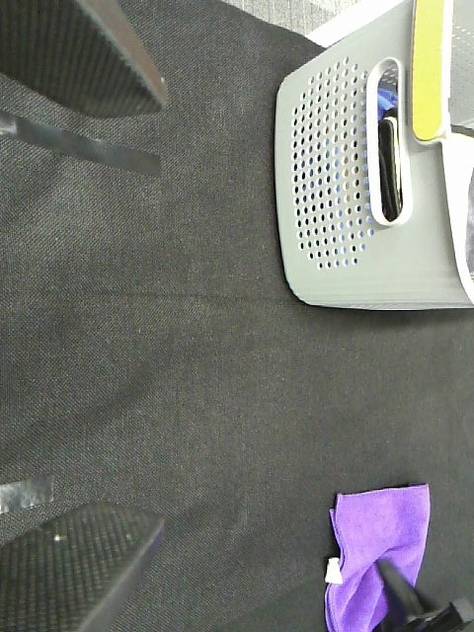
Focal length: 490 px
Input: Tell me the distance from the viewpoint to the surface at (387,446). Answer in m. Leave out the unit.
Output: 0.562
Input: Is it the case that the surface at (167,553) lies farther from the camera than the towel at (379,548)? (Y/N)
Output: N.
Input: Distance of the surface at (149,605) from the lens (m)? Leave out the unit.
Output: 0.371
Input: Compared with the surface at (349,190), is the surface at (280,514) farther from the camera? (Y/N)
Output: Y.
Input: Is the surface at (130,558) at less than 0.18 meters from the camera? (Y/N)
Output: Y.
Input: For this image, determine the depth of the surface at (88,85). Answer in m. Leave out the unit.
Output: 0.096
